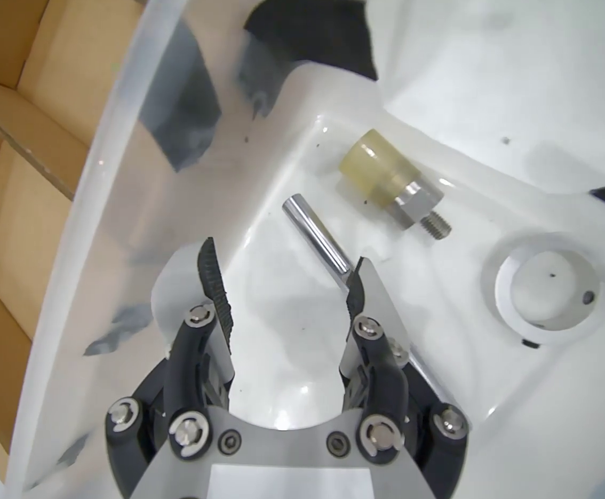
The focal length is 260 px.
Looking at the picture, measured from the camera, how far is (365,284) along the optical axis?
11.1cm

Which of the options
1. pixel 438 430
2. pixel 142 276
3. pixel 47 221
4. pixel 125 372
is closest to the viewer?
pixel 438 430

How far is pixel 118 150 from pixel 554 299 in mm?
194

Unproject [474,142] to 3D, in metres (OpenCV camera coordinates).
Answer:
(0.085, -0.053, 0.133)

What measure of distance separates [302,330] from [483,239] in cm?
10.7

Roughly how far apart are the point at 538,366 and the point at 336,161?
0.484 ft

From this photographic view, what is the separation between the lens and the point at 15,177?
234mm

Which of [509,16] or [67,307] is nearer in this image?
[67,307]

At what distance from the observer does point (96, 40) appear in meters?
0.20

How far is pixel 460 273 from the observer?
0.13m

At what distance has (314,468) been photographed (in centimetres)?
4.9

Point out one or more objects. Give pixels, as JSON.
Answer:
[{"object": "clear plastic tray", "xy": [108, 191]}]

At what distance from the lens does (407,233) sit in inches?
5.54

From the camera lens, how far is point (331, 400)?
0.15 meters

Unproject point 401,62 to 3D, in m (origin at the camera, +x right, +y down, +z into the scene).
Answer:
(0.053, -0.100, 0.142)

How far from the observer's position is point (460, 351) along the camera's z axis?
134 mm

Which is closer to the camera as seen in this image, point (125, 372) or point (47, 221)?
point (125, 372)
